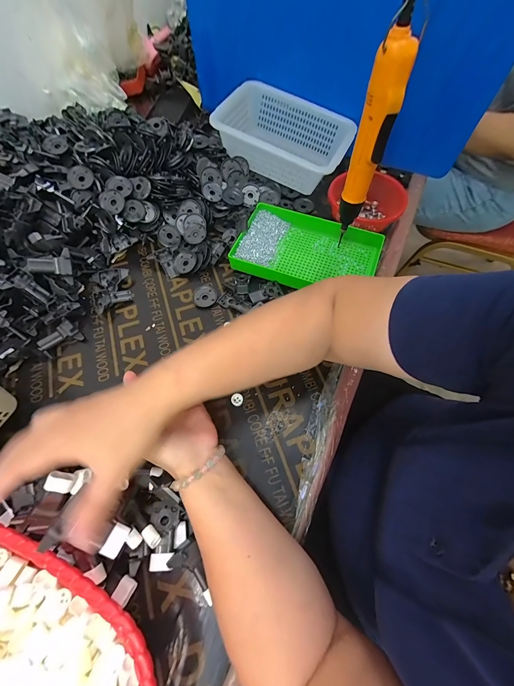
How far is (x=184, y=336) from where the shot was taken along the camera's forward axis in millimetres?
462

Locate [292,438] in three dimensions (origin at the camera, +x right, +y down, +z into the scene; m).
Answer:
(0.050, 0.133, 0.393)

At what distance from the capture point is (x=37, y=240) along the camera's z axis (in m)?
0.444

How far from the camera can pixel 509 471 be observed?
0.598 feet

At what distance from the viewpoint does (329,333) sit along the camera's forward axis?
1.000 ft

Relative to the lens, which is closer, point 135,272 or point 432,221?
point 135,272

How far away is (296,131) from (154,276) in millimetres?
468

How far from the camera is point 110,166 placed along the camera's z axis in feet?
1.629

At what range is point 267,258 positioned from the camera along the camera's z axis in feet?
1.672

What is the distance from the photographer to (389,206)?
0.572 m

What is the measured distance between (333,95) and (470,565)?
812 mm

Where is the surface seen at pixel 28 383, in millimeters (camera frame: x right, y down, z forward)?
(-349, 62, 428)

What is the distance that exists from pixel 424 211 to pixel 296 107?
543mm

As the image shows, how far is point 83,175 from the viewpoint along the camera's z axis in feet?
1.639

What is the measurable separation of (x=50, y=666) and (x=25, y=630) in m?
0.041

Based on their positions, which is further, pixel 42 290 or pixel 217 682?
pixel 42 290

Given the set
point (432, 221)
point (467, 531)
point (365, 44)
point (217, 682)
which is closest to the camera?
point (467, 531)

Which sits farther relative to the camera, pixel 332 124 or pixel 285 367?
pixel 332 124

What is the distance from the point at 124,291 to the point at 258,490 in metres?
0.393

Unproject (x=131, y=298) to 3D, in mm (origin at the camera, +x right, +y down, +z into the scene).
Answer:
(-221, -78, 494)

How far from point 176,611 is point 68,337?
1.360ft

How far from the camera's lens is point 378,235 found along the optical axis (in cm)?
49.7

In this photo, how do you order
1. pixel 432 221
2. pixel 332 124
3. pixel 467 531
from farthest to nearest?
pixel 432 221, pixel 332 124, pixel 467 531
